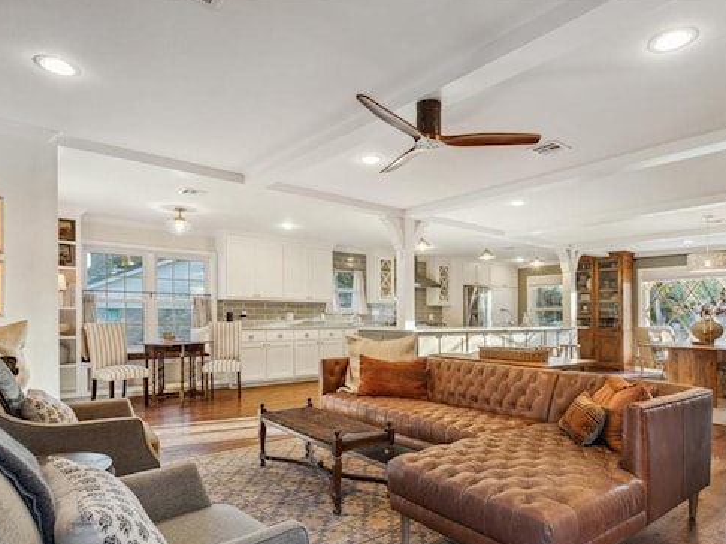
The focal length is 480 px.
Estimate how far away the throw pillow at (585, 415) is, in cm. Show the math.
Endpoints: (568, 405), (601, 436)
True size: about 23.0 cm
Size in pixels = sqrt((601 - 568)^2 + (436 - 405)^2) = 45 px
Depth = focal length * true size / size in pixels = 480 * 23.0 / 45 = 245.3 cm
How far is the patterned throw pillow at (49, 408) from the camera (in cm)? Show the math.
Endpoints: (21, 411), (78, 419)
True size: about 28.0 cm
Size in pixels = sqrt((78 - 21)^2 + (419 - 411)^2) = 58 px
Depth = focal length * true size / size in pixels = 480 * 28.0 / 58 = 231.7 cm
